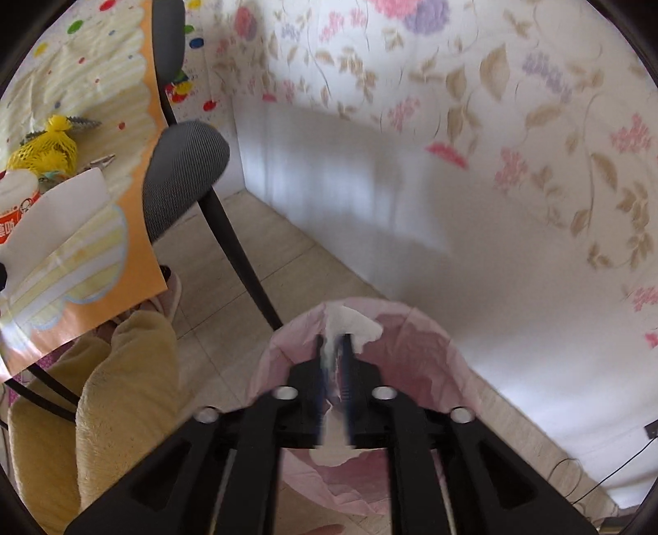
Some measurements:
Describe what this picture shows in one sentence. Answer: A black gripper holds a piece of white tissue over a bin with a pink liner, beside a floral wall and a table where someone in fuzzy yellow trousers is sitting.
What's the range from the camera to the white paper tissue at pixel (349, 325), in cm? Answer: roughly 12.8cm
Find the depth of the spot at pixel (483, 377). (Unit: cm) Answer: roughly 52.6cm
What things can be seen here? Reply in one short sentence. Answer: There is a black gripper, white tissue, a pink-lined bin, a grey chair, a table with a patterned cover, a yellow net bundle, a floral wall and a person's legs.
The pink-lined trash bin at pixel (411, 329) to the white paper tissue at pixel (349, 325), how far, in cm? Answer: roughly 21.4cm
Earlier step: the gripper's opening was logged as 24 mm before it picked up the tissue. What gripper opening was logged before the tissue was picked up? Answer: The logged gripper opening was 24 mm.
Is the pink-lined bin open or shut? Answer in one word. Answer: Open
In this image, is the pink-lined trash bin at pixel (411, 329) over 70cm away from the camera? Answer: no
